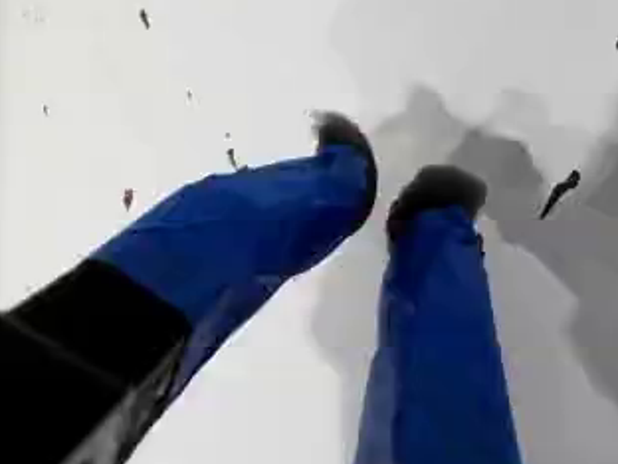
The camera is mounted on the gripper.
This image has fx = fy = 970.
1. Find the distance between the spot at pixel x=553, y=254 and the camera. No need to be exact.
16 centimetres, roughly.
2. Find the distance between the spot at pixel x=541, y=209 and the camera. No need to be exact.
16 centimetres, roughly.
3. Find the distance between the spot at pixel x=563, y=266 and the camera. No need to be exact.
16 centimetres, roughly.
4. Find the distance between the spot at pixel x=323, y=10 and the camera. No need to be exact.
17 centimetres, roughly.
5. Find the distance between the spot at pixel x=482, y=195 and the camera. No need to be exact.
16 centimetres, roughly.
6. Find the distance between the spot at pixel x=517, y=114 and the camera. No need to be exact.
16 centimetres, roughly.
